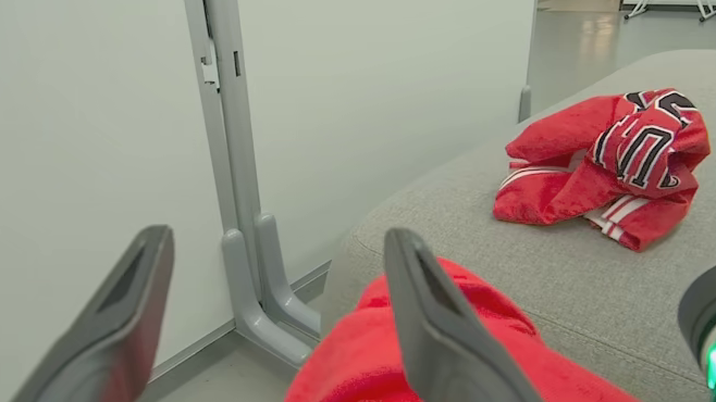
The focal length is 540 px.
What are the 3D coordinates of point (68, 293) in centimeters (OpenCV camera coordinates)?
(-34.3, 11.1, 58.4)

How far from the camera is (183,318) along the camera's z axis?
741 millimetres

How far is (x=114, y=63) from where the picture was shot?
56.9 centimetres

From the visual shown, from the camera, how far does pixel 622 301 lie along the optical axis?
0.443 metres

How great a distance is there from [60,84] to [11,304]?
250 mm

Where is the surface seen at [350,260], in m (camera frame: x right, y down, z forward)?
(-0.009, 0.064, 0.572)

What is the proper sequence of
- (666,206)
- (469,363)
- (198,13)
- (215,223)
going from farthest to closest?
(215,223)
(198,13)
(666,206)
(469,363)

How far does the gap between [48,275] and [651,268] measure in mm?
589

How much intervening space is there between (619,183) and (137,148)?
0.500 m

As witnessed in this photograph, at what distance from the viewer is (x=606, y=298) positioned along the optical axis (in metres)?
0.447

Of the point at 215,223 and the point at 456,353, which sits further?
the point at 215,223

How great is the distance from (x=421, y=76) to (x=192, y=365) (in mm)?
666

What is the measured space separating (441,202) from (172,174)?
33.7 cm

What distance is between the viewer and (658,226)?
48.3 centimetres

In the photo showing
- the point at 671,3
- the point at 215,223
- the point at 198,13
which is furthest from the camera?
the point at 671,3

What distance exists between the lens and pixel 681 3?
3.429 metres

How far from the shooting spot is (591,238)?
0.503 metres

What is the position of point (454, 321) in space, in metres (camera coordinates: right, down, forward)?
(0.015, 0.020, 0.091)

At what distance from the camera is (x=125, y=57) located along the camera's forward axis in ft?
1.897

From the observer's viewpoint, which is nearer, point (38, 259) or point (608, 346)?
point (608, 346)

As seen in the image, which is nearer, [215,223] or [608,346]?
[608,346]

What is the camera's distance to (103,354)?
0.076 meters

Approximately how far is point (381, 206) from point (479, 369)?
21.37 inches
